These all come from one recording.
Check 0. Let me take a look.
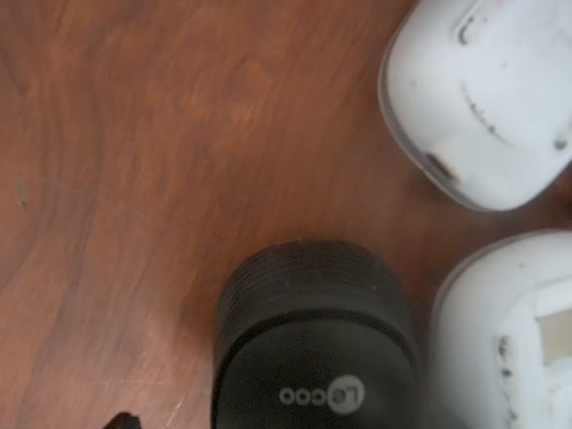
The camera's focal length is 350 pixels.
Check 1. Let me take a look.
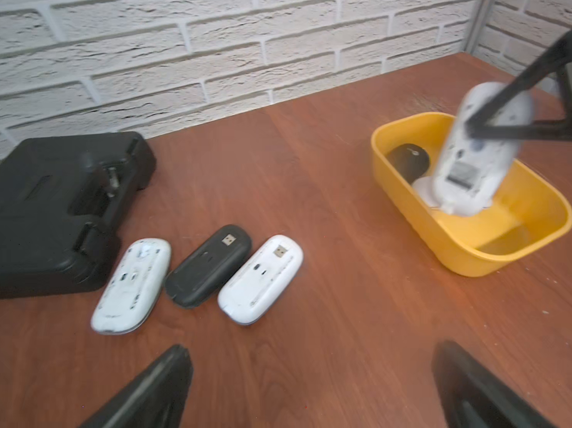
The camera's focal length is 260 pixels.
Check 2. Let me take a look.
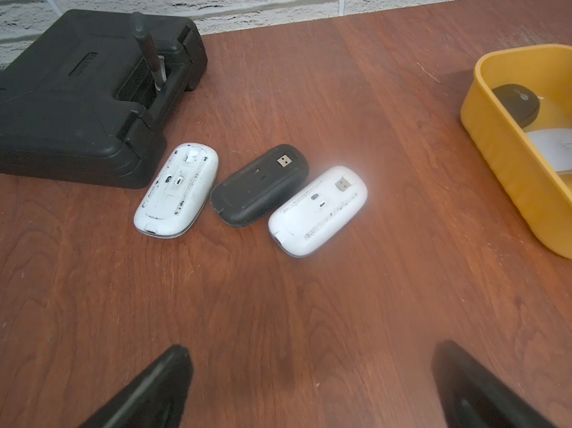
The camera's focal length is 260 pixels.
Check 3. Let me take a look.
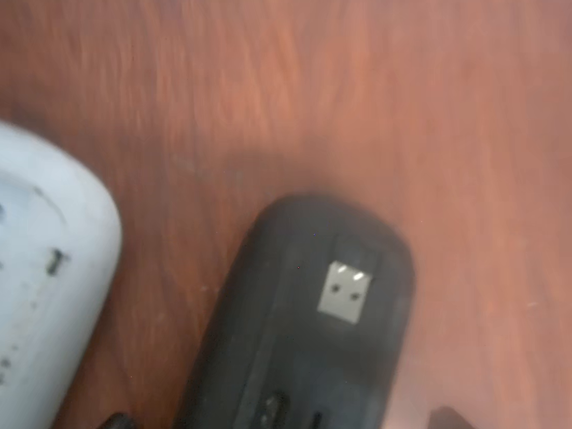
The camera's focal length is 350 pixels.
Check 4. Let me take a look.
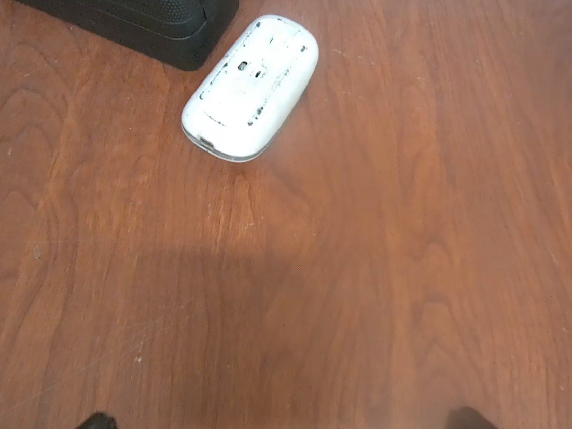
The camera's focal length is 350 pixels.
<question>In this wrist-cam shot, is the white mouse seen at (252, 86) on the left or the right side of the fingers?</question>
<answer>left</answer>
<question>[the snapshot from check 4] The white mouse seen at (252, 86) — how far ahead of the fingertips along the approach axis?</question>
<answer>approximately 167 mm</answer>
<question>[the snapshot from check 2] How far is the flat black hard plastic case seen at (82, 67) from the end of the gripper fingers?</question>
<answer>approximately 389 mm</answer>
